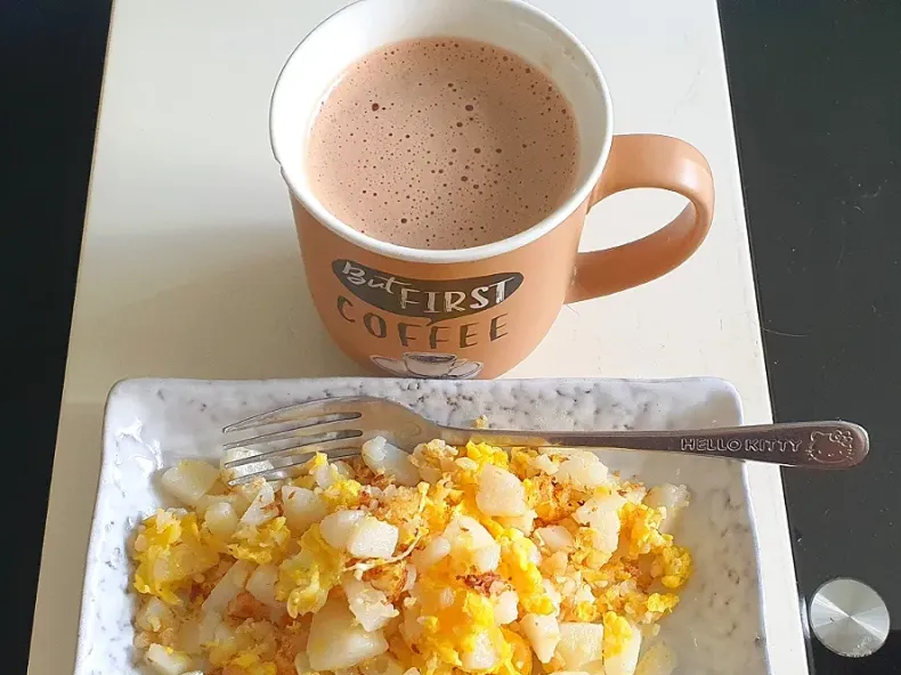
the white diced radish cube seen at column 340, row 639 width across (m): 0.020
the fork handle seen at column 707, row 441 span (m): 0.113
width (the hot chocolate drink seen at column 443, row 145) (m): 0.075
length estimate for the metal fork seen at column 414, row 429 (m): 0.180
